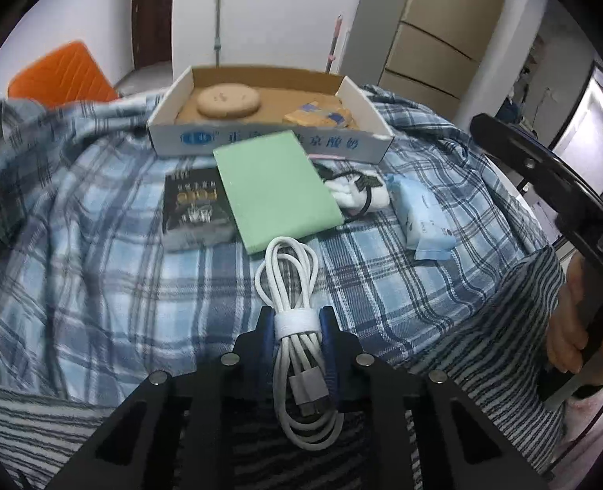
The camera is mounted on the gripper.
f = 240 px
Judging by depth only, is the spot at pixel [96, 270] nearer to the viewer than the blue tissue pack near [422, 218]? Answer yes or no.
yes
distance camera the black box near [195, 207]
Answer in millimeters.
146 mm
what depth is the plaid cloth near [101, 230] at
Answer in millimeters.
142 mm
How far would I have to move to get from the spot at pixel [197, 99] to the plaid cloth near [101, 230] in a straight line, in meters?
0.202 m
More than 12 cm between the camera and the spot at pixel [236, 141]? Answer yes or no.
yes
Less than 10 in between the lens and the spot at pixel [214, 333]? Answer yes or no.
yes
